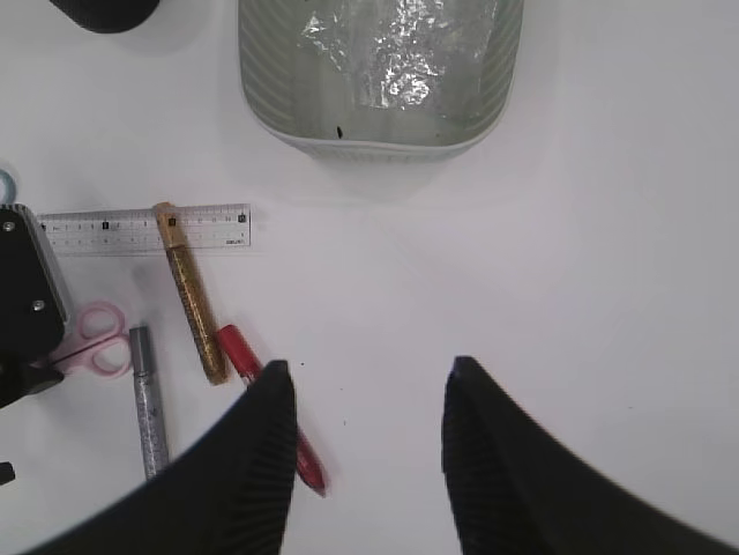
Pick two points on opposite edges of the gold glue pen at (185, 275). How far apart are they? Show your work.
Real span ≈ 13.0 cm
Endpoints: (162, 204), (221, 383)
Apparent span = √((221 - 162)² + (383 - 204)²) = 188 px
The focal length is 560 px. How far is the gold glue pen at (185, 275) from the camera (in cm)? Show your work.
Depth = focal length × real span / apparent span = 560 × 13.0 / 188 = 38.7 cm
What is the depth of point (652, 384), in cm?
38.0
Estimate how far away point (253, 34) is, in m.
0.333
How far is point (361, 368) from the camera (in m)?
0.391
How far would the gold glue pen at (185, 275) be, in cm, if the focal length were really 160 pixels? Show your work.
Depth = focal length × real span / apparent span = 160 × 13.0 / 188 = 11.1 cm
